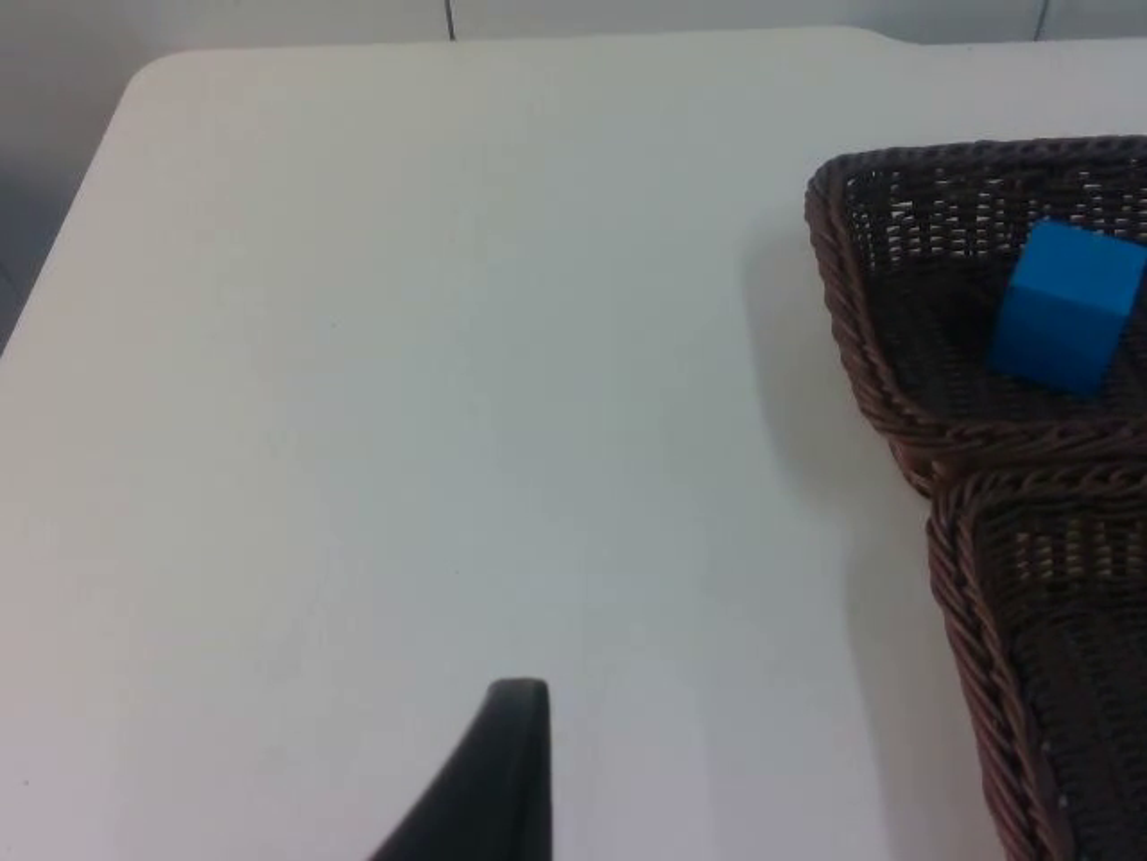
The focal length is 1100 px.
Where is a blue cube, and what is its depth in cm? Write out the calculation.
Location: (1069, 305)
Endpoints: (1040, 384), (1092, 229)
Span in pixels = sqrt((1092 - 1040)^2 + (384 - 229)^2) = 163 px
Physical span: about 7.0 cm
Depth = focal length * physical span / span in pixels = 1100 * 7.0 / 163 = 47.2 cm
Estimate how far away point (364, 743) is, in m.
0.419
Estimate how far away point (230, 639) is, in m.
0.450
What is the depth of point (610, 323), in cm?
56.3
